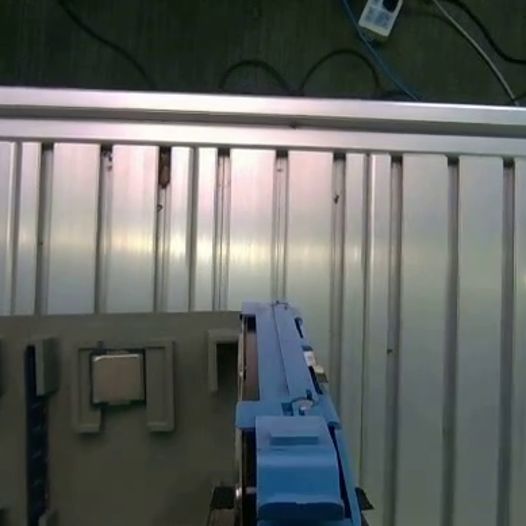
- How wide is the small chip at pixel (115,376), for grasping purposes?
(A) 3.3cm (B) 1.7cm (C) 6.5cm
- (A)
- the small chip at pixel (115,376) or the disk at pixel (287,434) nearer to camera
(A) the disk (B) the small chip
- (A)
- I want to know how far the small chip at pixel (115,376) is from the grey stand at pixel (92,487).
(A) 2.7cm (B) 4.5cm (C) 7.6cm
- (C)
